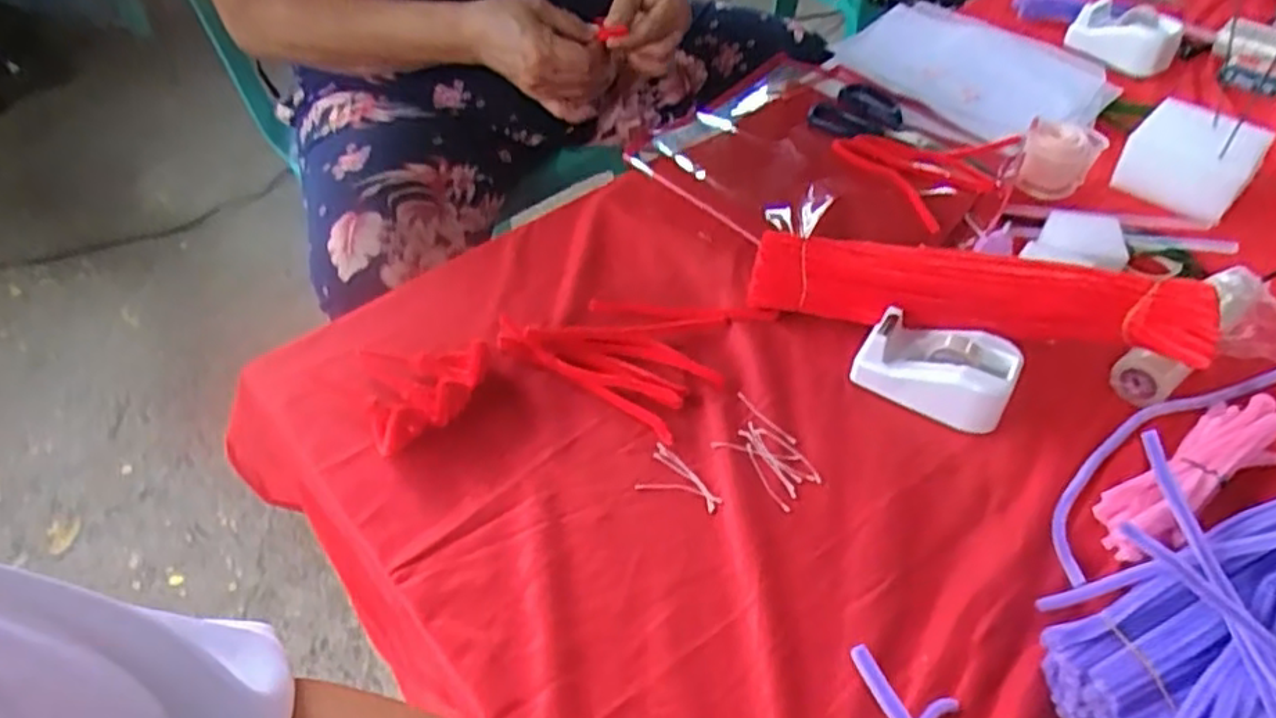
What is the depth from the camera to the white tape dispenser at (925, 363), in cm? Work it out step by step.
Edges: (865, 338), (1011, 397)
Real span across the line of sight: about 10.4 cm
Span in the image = sqrt((1011 - 865)^2 + (397 - 338)^2) = 157 px
Focal length: about 800 px
Distance from the camera = focal length * real span / span in the image = 800 * 10.4 / 157 = 53.0 cm
